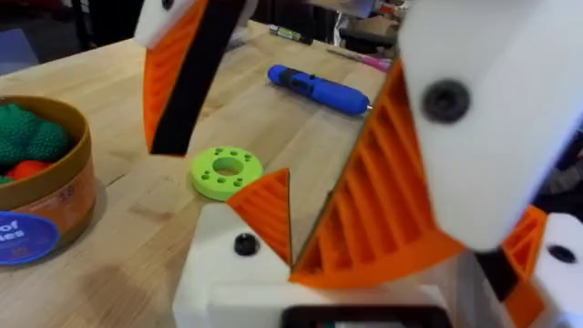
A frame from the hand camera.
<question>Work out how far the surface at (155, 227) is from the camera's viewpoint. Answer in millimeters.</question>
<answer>~343mm</answer>
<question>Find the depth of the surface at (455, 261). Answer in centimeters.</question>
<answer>~38cm</answer>
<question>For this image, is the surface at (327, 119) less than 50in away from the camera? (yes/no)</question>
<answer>yes</answer>
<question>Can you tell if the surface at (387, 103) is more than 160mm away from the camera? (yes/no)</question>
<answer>no</answer>
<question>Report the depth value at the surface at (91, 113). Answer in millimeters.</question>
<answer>~484mm</answer>
